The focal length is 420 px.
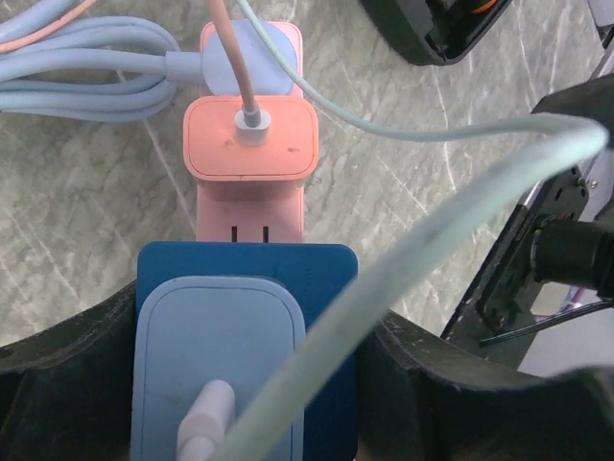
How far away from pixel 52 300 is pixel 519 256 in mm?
400

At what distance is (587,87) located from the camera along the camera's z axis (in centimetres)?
21.0

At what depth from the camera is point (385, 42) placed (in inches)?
12.04

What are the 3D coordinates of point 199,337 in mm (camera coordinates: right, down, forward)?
(-25, 25, 94)

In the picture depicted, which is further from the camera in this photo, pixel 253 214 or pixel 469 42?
pixel 469 42

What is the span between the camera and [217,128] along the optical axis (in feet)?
0.422

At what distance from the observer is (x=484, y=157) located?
1.271 ft

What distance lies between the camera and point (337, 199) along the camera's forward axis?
11.73 inches

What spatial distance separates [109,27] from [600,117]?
234 mm

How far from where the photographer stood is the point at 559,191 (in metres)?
0.455

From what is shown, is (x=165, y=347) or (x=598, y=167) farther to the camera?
(x=598, y=167)

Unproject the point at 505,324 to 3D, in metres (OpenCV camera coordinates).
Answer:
(0.194, 0.092, 0.423)

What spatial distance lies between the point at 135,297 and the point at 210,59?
88mm

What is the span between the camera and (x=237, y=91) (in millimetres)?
145

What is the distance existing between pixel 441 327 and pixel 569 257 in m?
0.132

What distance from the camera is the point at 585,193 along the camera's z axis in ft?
1.603

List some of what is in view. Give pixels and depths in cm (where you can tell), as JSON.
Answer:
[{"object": "light blue plug", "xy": [249, 53]}, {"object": "white USB connector", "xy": [202, 418], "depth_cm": 7.7}, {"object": "pink charger", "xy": [249, 161], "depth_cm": 13.0}, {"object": "pale green cable", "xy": [441, 231]}, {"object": "pink power strip", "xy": [249, 219], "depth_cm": 15.6}, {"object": "light blue charger", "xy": [216, 356], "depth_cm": 9.3}]

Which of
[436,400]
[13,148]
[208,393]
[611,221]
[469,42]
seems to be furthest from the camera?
[469,42]
